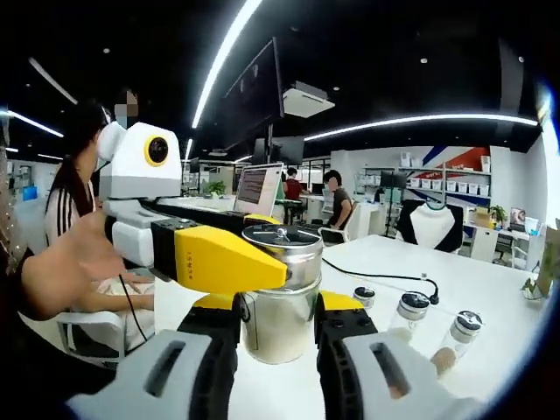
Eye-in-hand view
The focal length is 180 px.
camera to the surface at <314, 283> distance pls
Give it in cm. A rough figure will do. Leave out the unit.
9
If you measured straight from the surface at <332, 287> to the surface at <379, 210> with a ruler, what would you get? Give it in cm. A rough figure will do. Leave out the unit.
372
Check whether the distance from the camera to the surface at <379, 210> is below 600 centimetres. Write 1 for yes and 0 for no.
1
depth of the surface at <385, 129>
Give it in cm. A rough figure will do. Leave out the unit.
408
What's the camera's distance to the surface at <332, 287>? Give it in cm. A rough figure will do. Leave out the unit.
48
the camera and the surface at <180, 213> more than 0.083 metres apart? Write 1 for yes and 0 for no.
1
